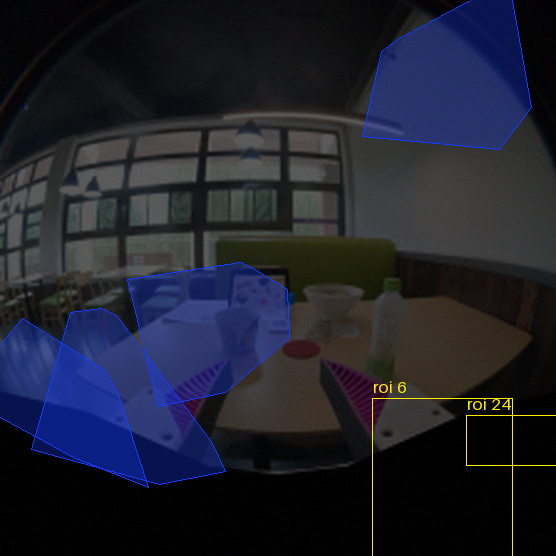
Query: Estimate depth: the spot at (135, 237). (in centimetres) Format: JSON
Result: {"estimate_cm": 293.8}
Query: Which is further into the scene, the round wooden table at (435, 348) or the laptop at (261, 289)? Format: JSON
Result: {"estimate": "laptop"}
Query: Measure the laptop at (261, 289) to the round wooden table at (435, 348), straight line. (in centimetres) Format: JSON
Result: {"estimate_cm": 67.6}
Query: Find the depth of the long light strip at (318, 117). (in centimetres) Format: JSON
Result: {"estimate_cm": 107.3}
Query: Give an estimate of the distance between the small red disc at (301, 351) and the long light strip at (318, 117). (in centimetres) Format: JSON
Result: {"estimate_cm": 132.7}
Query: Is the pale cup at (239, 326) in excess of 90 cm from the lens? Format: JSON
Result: {"estimate": false}
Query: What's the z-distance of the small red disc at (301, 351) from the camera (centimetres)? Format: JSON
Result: {"estimate_cm": 48.2}
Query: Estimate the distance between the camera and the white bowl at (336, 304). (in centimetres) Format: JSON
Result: {"estimate_cm": 63.1}
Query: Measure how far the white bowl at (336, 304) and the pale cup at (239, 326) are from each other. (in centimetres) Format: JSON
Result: {"estimate_cm": 31.4}
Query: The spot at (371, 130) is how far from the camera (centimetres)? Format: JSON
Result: {"estimate_cm": 203.9}
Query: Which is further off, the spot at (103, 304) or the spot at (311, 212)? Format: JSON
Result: {"estimate": "spot at (311, 212)"}
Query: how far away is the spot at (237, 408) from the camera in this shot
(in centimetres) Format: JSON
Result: {"estimate_cm": 28.7}
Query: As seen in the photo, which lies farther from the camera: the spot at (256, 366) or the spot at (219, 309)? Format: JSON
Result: {"estimate": "spot at (219, 309)"}
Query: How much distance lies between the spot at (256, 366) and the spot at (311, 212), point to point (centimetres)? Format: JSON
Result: {"estimate_cm": 319.4}
